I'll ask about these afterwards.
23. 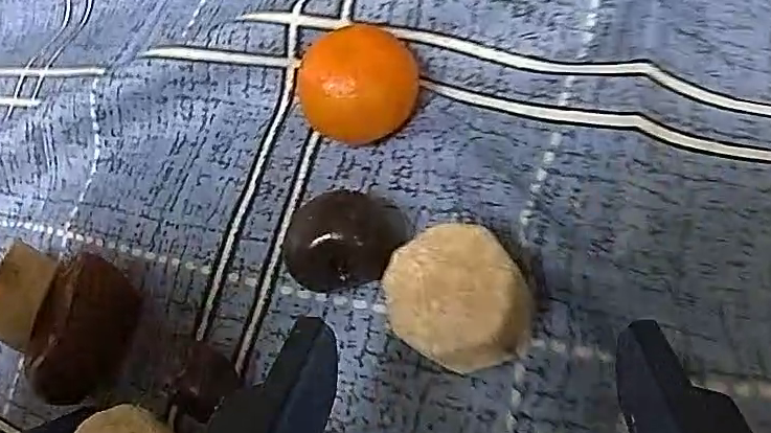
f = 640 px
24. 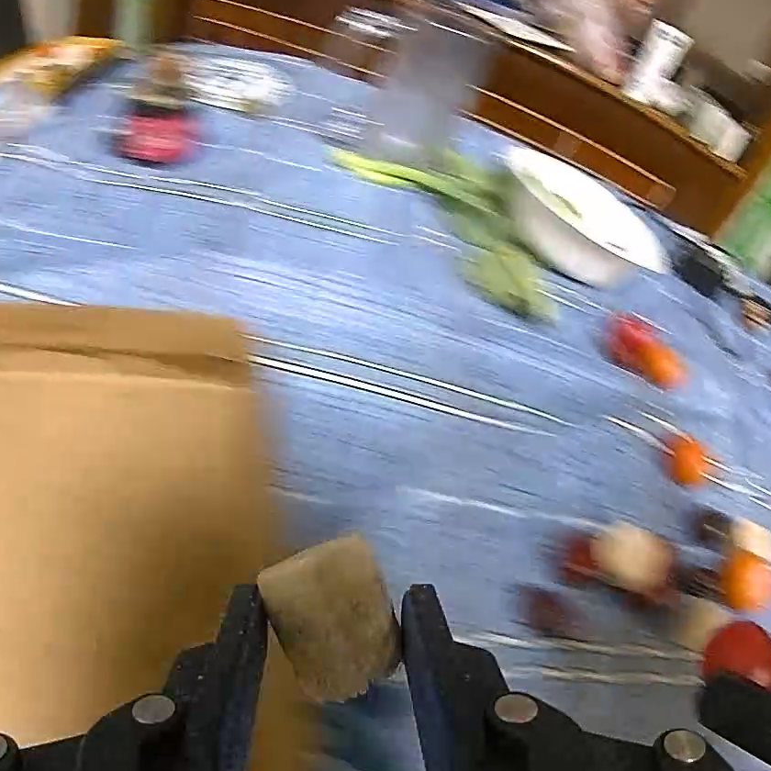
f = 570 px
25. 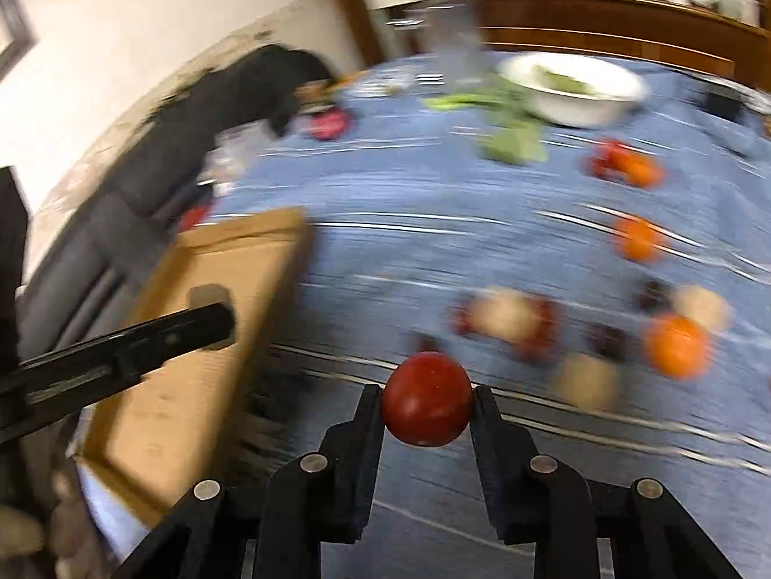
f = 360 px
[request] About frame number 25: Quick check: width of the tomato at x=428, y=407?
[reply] about 0.030 meters
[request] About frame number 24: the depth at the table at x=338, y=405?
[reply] about 0.280 meters
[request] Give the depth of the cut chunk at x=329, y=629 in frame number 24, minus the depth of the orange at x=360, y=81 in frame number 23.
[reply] -0.057 meters
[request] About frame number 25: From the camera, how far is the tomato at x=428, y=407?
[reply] about 0.106 meters
